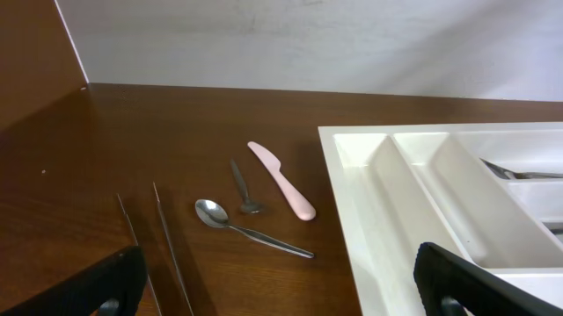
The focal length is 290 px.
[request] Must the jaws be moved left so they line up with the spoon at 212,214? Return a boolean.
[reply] true
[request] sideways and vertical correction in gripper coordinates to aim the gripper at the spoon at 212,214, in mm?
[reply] 80 mm left / 130 mm down
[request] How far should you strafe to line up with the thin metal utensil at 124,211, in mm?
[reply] 187 mm left
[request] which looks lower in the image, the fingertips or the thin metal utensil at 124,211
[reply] the fingertips
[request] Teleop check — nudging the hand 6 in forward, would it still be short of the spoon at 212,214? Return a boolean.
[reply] true
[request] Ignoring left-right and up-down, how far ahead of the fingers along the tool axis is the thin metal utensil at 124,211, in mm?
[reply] approximately 203 mm
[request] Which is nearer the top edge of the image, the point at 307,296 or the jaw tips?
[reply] the jaw tips
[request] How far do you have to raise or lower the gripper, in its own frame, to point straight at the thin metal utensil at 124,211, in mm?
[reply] 131 mm down
